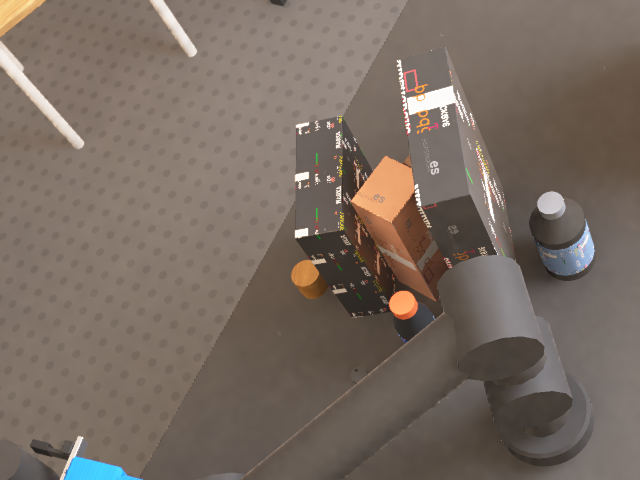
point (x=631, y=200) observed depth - 1.51 m
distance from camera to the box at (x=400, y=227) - 1.39 m
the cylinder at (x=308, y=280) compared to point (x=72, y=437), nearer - The cylinder at (x=308, y=280)
